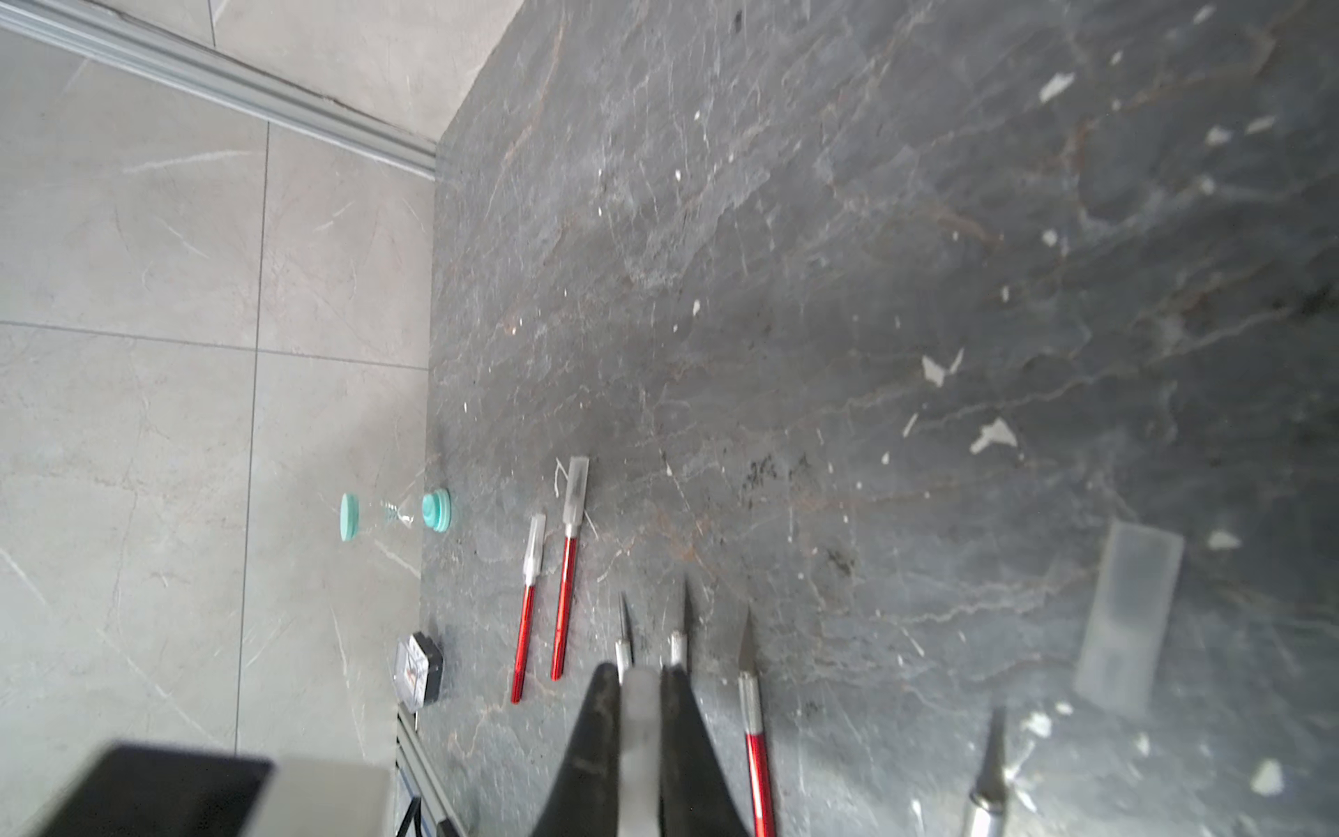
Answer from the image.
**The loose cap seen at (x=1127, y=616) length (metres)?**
0.044 m

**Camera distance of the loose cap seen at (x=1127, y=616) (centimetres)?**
11.4 cm

